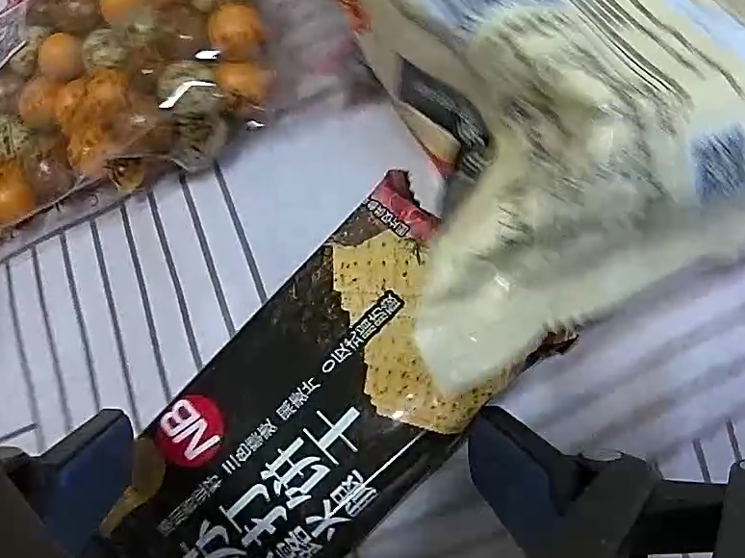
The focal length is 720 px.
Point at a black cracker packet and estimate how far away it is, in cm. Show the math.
Position in the image: (320, 416)
Opposite edges: (229, 342), (397, 502)
Apparent span = sqrt((397 - 229)^2 + (502 - 342)^2) = 232 px
Real span: about 4.4 cm
Distance = focal length * real span / apparent span = 720 * 4.4 / 232 = 13.7 cm
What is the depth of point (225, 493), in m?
0.125
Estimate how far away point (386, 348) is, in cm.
12.6
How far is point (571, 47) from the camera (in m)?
0.106
